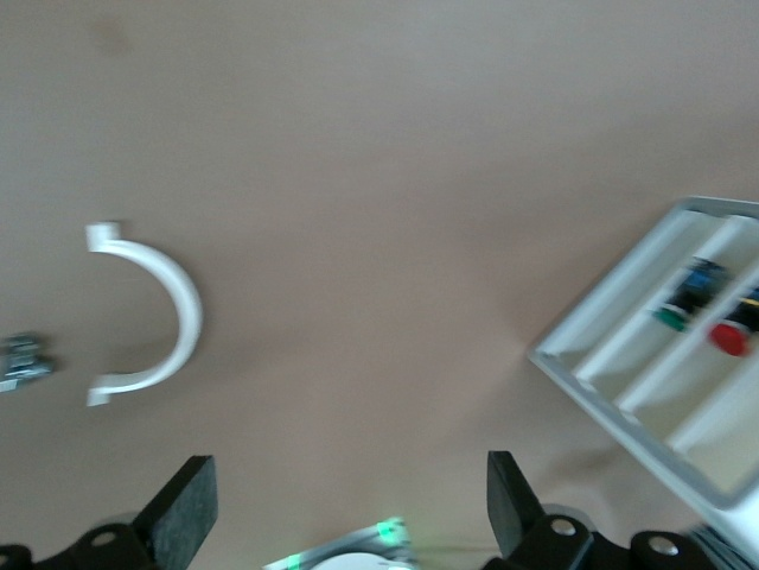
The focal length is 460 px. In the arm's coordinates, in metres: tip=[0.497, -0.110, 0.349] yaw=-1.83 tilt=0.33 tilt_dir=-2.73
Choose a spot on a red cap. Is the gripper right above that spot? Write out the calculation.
Red cap: pixel (727, 341)
Where the gripper would land: (304, 240)
Gap right in the image: about 0.381 m
Gap up in the image: about -0.081 m
Image right, in the arm's axes = (cos(yaw), sin(yaw)) = (cos(-1.83), sin(-1.83)) = (-0.256, -0.967)
Image up, in the arm's axes = (-sin(yaw), cos(yaw)) = (0.967, -0.256)
Move = gap right * image right + gap up * image up = 0.381 * (-0.256, -0.967) + (-0.081) * (0.967, -0.256) = (-0.176, -0.348) m
Target = tip + move = (0.497, -0.110) + (-0.176, -0.348) = (0.321, -0.458) m
Distance to move = sqrt((-0.176)^2 + (-0.348)^2) = 0.390 m
Lined up (within 0.02 m)? 0.390 >= 0.02, so no
